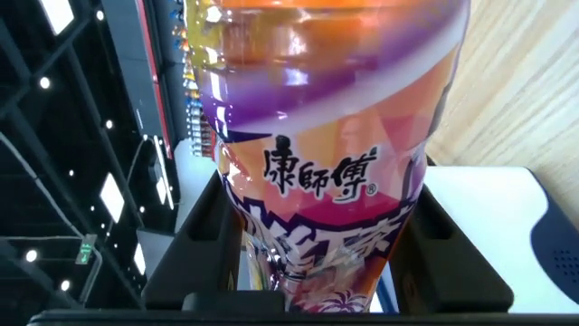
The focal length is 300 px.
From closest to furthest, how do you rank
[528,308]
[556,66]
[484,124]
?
[528,308]
[556,66]
[484,124]

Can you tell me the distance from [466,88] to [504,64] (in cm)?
3.4

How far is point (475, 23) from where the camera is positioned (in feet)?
0.719

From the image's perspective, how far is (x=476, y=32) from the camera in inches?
8.54

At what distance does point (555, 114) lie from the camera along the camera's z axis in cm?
16.0

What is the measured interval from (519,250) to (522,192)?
0.117 feet

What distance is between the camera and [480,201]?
133 mm

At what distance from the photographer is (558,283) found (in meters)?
0.112

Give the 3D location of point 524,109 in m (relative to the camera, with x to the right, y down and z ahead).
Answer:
(0.140, -0.034, 0.177)

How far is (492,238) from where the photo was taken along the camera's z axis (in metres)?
0.121

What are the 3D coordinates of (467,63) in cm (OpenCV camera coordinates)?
(13.5, -7.7, 22.4)

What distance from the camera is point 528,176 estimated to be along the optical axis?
0.150 meters

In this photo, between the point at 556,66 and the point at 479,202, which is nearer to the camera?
the point at 479,202

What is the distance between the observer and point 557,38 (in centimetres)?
16.1

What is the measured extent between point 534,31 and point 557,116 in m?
0.054

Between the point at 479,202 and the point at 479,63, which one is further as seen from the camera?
the point at 479,63

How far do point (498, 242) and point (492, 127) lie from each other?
11.1cm

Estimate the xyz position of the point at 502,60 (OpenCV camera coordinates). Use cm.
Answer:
(13.9, -6.9, 19.4)

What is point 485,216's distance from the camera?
0.128 meters

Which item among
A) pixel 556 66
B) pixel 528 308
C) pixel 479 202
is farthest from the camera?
pixel 556 66

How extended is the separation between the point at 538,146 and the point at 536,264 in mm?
85

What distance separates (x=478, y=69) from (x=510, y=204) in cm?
12.3

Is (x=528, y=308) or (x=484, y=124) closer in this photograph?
(x=528, y=308)
